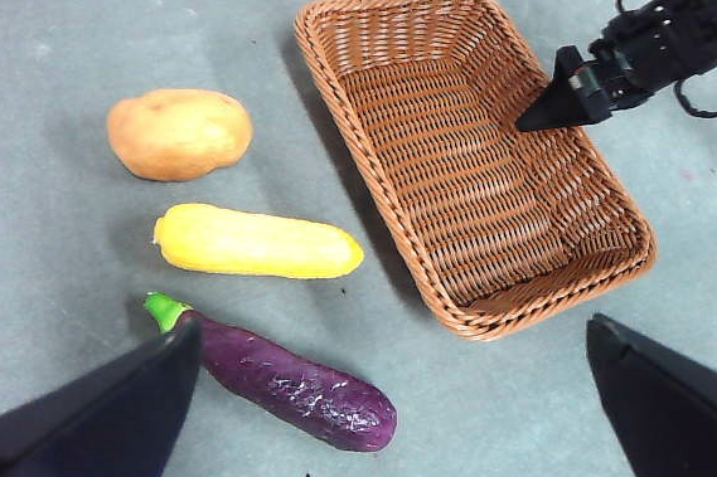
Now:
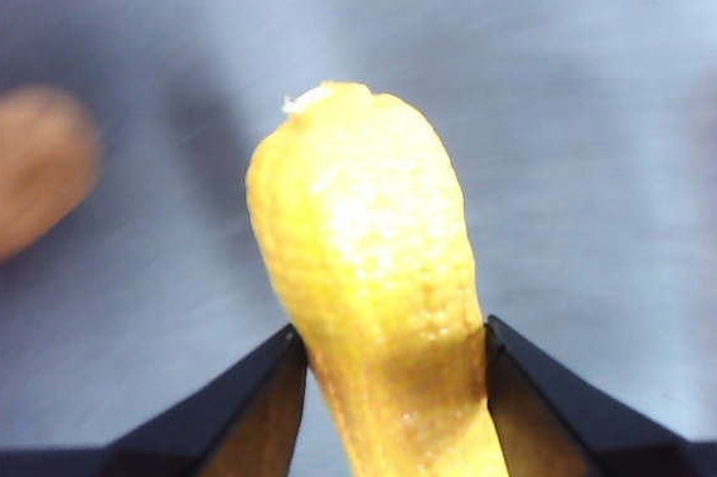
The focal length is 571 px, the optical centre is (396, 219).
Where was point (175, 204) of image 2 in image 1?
[293, 157]
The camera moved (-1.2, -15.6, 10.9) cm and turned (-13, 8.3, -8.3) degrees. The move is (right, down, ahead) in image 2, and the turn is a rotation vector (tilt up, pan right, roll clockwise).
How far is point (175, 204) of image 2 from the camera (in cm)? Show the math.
In image 1: (293, 157)
Lens distortion: small
Without the rotation = (293, 157) rotated by (13, -8.3, 8.3) degrees = (217, -7)
Disparity in y = -7 - 204 = -211 px
Pixels from centre = -7 - 219 = -226 px
Depth = (focal length × move down - pixels from centre × move ahead) / disparity = (571 × (-15.6) - (-226) × 10.9) / (-211) = (-8907.6 - (-2463.4)) / (-211) = -6444.2 / (-211) = 30.5 cm
